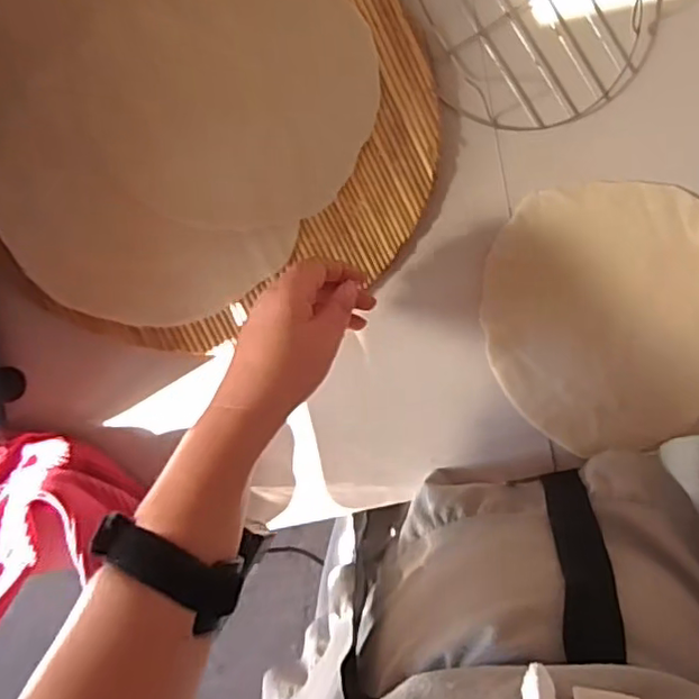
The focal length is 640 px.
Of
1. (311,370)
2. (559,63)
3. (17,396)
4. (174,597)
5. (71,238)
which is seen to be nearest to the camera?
(174,597)

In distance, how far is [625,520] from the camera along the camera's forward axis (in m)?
0.422

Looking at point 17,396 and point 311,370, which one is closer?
point 311,370

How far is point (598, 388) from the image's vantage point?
19.64 inches

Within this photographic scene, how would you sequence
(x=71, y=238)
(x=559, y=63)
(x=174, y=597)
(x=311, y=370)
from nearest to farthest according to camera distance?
(x=174, y=597) < (x=311, y=370) < (x=559, y=63) < (x=71, y=238)

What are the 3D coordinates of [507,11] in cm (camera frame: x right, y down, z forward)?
(12.4, -26.5, 46.6)

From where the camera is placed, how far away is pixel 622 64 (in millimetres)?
456

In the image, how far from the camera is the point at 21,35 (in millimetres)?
508

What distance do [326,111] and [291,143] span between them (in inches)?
1.41

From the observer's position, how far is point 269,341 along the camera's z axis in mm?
401

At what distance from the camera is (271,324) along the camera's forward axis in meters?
0.405

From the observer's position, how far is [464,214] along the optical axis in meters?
0.493

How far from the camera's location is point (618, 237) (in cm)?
47.8

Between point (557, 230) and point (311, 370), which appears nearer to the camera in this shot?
point (311, 370)

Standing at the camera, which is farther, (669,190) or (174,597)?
(669,190)

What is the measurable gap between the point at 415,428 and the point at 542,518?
0.132 meters

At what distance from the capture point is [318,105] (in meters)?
0.491

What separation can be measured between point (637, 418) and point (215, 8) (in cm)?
45.6

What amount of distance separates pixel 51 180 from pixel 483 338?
33.7cm

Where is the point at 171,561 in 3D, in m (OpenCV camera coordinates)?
(-0.083, 0.105, 0.363)

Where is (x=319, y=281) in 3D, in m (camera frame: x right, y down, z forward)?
(-0.014, -0.047, 0.434)

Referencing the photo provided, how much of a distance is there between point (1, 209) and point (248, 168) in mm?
178

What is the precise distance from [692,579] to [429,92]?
15.32 inches
